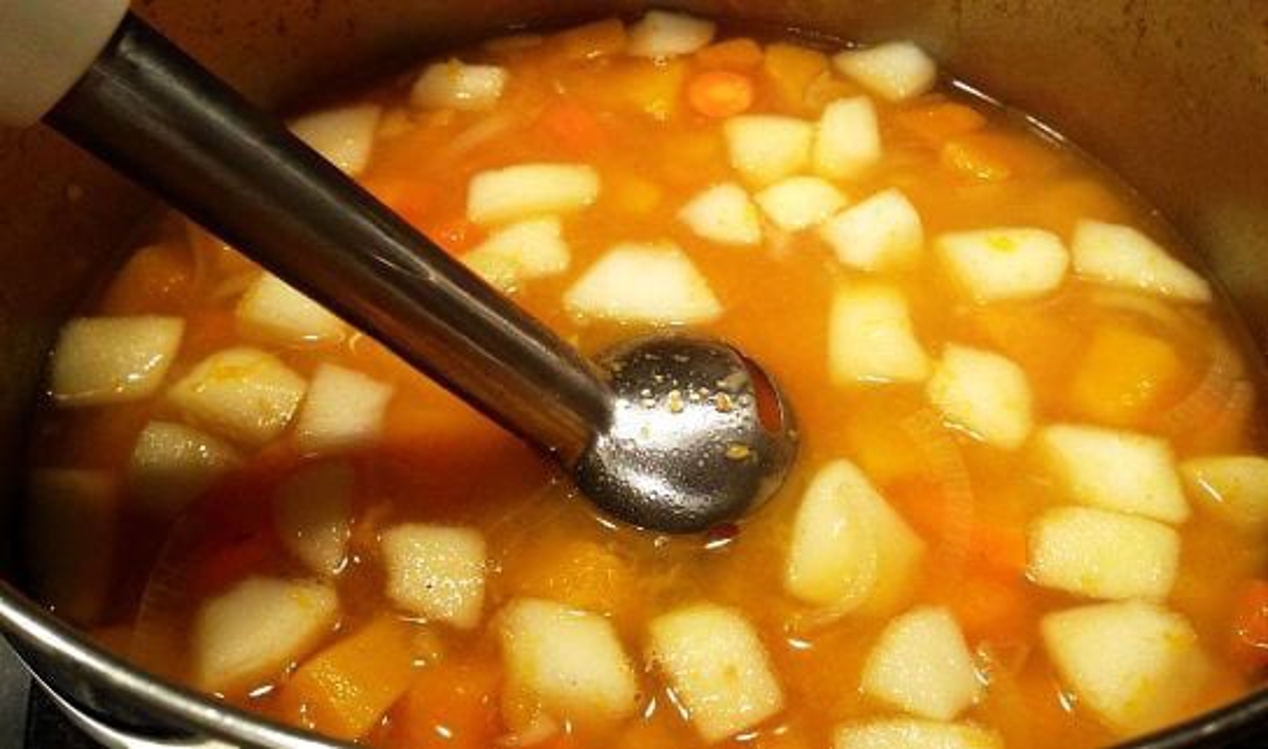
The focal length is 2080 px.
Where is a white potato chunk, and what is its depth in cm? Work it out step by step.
Location: (1126, 661)
Edge pixels: (1040, 628), (1201, 689)
Size in the image = sqrt((1201 - 1040)^2 + (689 - 628)^2) = 172 px
Actual size ≈ 4.1 cm
Distance from the camera = focal length * actual size / size in the image = 2080 * 4.1 / 172 = 49.6 cm
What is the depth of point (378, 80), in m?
0.645
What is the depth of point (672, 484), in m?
0.509
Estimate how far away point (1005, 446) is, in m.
0.536
